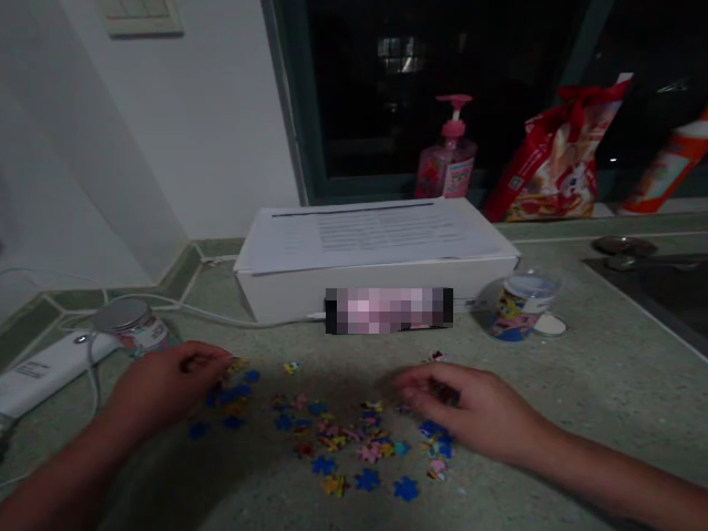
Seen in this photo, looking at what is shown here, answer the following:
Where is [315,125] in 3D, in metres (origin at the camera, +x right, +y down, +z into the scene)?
(-0.070, -0.323, 0.655)

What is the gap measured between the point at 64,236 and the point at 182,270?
0.182 m

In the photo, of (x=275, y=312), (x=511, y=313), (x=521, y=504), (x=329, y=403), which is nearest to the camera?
(x=521, y=504)

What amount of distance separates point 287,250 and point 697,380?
0.511 m

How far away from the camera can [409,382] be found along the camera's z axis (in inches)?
11.91

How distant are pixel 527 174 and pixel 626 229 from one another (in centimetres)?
27.0

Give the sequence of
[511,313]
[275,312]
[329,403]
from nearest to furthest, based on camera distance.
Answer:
[329,403], [511,313], [275,312]

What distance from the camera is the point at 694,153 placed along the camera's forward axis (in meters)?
0.595

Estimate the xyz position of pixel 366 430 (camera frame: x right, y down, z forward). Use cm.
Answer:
(1.2, 22.0, 32.2)

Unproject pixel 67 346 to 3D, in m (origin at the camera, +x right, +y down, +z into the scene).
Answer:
(-0.369, 0.137, 0.418)

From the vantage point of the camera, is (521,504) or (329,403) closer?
(521,504)

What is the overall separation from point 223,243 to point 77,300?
0.273 metres

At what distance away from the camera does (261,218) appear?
0.542 meters

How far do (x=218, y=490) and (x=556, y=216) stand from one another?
697mm

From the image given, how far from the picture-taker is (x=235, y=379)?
0.389m

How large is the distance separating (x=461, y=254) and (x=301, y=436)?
317 mm

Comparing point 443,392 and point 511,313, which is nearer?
point 443,392

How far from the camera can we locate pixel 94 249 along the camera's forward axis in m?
0.439

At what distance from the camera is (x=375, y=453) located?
0.300 m

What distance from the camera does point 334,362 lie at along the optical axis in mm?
410

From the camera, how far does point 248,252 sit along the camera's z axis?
1.459 feet

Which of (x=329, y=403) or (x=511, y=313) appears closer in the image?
(x=329, y=403)

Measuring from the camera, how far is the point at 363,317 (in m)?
0.447
